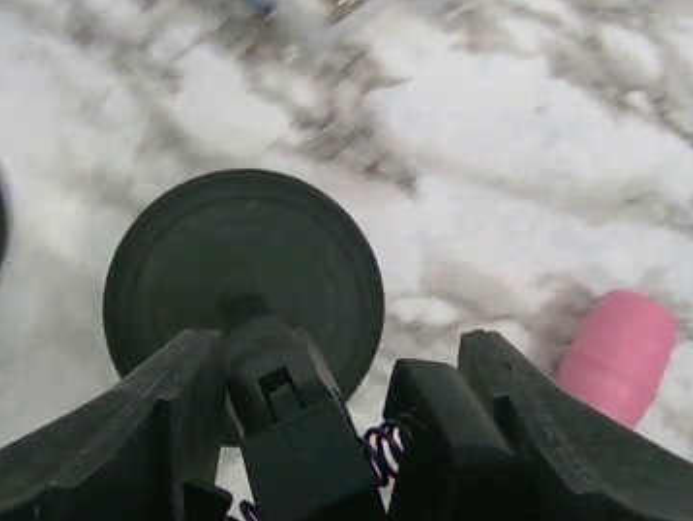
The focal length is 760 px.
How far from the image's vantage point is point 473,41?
0.383 metres

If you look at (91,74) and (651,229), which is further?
(651,229)

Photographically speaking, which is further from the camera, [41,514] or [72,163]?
[72,163]

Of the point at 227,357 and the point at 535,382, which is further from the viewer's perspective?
the point at 227,357

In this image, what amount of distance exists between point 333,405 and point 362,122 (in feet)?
0.869

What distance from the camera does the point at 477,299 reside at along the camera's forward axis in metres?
0.370

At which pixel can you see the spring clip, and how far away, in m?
[312, 479], 0.106 m

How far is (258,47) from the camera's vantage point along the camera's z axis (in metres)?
0.359

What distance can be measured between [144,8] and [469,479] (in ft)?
1.024

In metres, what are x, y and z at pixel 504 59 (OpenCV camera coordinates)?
(0.081, -0.103, 0.386)

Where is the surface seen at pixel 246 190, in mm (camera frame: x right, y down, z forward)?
(-40, -29, 312)

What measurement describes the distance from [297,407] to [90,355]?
0.232 metres

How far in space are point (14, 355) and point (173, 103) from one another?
129mm

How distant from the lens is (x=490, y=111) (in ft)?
1.251

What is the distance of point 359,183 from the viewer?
363mm

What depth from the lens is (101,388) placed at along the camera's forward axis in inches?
12.99

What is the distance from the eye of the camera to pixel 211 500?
0.397ft

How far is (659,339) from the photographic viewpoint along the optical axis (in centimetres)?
34.4
